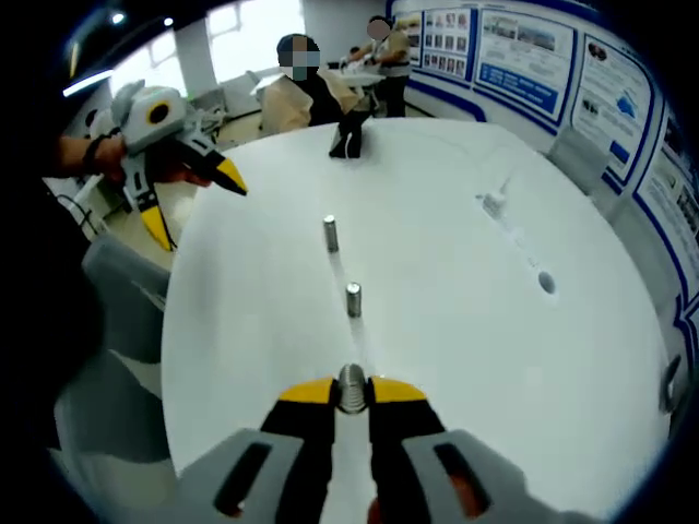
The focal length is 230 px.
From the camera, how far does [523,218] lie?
0.36 m

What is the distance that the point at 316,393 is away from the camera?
8.5 cm

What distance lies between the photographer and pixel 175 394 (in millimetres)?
193

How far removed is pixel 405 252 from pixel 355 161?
0.897 feet

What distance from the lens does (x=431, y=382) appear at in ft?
0.70

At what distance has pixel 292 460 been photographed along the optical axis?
0.04 metres

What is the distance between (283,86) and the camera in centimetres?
69.5

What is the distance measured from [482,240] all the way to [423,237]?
10.2cm

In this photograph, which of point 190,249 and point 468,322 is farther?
point 190,249

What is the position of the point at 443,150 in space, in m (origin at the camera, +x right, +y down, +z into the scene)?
(0.238, -0.316, 0.509)

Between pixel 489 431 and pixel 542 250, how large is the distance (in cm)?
32.2

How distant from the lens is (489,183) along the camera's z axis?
1.387 ft

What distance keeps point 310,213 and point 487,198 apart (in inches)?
12.28

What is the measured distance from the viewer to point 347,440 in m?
0.18

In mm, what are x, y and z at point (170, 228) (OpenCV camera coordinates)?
(-1618, -371, 1539)

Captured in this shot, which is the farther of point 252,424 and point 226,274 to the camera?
point 226,274

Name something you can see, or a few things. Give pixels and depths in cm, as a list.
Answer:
- small spring [350, 386]: 10.6 cm

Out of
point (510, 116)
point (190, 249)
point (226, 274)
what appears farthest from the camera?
point (510, 116)
